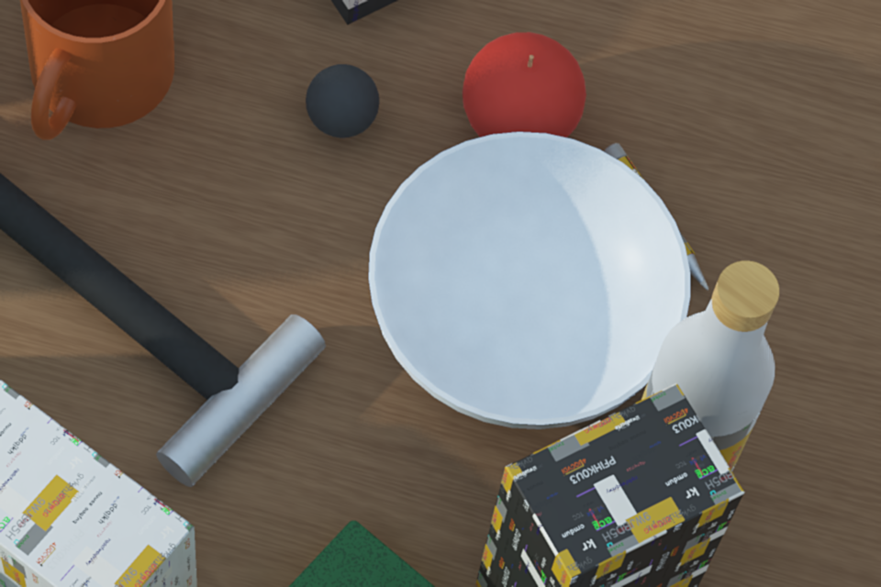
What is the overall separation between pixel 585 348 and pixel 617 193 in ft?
0.295

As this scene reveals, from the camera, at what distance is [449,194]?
150.9cm

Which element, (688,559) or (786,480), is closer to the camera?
(688,559)

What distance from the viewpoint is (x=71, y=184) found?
5.006ft

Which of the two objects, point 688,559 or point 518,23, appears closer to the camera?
point 688,559

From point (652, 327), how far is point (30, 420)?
0.355 meters

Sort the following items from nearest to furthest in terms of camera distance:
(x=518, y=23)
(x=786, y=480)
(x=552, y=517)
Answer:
(x=552, y=517), (x=786, y=480), (x=518, y=23)

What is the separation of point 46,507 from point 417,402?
0.240 metres

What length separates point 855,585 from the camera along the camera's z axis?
4.777ft

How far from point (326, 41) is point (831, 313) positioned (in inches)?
13.33

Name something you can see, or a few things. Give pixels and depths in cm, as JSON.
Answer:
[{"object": "hammer", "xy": [168, 338], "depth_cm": 146.2}, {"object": "mug", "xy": [96, 65], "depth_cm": 147.6}]

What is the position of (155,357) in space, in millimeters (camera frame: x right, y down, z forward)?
(-159, 35, 1475)

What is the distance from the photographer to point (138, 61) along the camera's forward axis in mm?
1488

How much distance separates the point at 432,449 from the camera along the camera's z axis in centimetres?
147.3

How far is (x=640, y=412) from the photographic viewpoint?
1.294 meters

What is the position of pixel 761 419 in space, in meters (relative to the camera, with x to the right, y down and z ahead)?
(0.181, 0.071, 1.494)

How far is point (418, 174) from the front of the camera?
4.860ft

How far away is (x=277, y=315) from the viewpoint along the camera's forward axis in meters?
1.500
